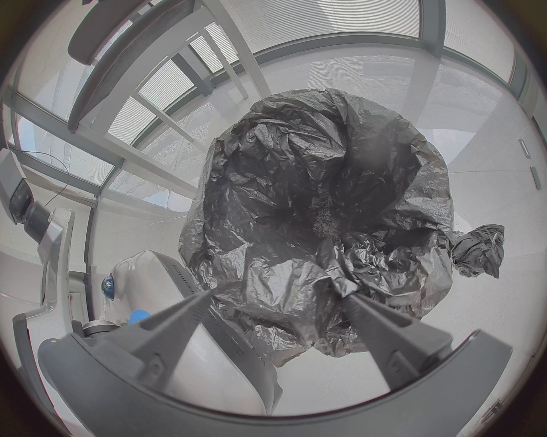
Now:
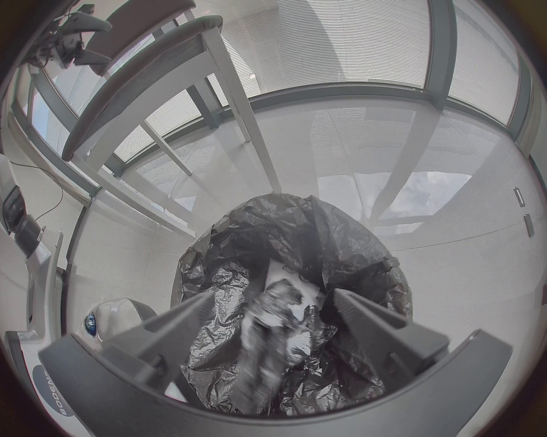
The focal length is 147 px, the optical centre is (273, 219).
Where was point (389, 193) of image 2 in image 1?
hidden
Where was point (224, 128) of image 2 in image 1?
[217, 92]
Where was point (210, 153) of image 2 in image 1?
[209, 117]
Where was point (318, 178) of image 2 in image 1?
hidden
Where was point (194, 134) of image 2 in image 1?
[189, 105]
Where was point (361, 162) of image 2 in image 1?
hidden
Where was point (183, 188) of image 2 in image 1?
[186, 156]
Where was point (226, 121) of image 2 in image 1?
[218, 85]
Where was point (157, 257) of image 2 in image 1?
[171, 223]
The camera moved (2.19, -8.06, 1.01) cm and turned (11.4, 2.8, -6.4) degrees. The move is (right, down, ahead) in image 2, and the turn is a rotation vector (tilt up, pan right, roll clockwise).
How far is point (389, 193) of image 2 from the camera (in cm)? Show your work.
In image 1: hidden, so can't triangulate
Depth: about 35.6 cm
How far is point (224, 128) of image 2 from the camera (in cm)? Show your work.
In image 1: (217, 92)
Lens distortion: too large to triangulate
Depth: about 77.2 cm
